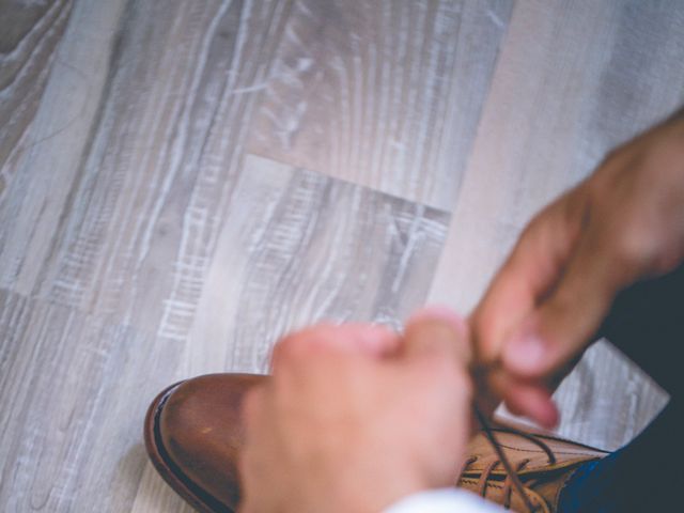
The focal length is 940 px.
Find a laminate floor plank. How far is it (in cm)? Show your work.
Position in the image: (308, 262)
Edges: (197, 309), (445, 213)
Apparent size = √((445 - 197)² + (309 - 213)²) = 266 px
True size ≈ 17.0 cm
Distance = focal length · true size / apparent size = 940 · 17.0 / 266 = 60.1 cm
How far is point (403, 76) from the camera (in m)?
0.630
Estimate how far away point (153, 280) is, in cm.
59.0
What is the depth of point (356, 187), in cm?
61.3
